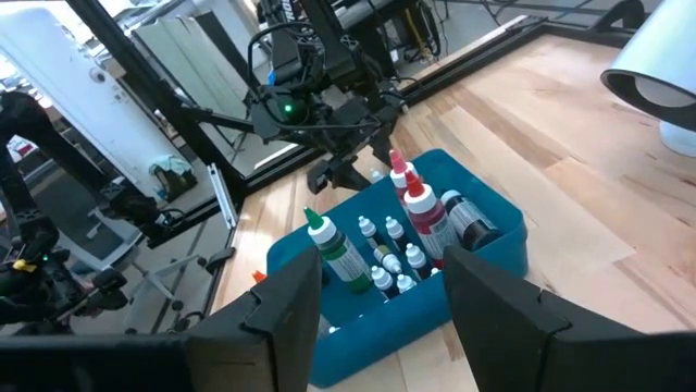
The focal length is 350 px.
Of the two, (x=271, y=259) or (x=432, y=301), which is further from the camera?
(x=271, y=259)

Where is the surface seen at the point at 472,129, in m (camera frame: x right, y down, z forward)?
(0.196, -0.111, 0.564)

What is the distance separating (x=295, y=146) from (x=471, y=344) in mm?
827

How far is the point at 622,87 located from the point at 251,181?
0.700m

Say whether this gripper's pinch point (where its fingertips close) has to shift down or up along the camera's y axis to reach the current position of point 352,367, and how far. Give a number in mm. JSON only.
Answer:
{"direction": "down", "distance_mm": 134}

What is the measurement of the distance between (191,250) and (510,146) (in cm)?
280.3

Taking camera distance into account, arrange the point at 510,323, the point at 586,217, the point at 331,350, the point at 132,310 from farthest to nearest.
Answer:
the point at 132,310
the point at 586,217
the point at 331,350
the point at 510,323

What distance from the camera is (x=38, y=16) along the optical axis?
334.9 centimetres

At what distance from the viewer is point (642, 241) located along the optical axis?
0.295 m

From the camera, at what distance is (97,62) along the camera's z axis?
141.73 inches

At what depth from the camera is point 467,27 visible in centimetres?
339.4

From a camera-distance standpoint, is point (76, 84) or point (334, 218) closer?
point (334, 218)

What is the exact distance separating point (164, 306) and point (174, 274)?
0.388 metres

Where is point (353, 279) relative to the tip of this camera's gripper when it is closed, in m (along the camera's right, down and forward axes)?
(-0.006, 0.070, 0.279)

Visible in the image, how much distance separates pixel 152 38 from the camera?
159.85 inches

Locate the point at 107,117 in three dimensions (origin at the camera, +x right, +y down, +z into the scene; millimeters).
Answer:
(-2519, -844, 3641)

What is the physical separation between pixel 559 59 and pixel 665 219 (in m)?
0.402

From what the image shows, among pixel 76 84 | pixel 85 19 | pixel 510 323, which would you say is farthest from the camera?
pixel 76 84

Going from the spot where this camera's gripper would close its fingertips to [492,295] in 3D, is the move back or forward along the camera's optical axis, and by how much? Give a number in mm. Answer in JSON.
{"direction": "back", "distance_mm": 33}

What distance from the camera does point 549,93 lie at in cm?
53.5

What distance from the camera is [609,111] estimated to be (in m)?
0.436

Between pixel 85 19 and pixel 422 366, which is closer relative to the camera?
pixel 422 366

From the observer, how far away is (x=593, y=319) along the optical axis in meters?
0.063

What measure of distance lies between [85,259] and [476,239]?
2.401 meters

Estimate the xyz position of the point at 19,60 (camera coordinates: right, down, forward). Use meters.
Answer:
(-3.087, -1.287, 3.283)

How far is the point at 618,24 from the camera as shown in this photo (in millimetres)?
567

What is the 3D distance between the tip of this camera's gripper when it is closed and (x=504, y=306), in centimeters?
4.3
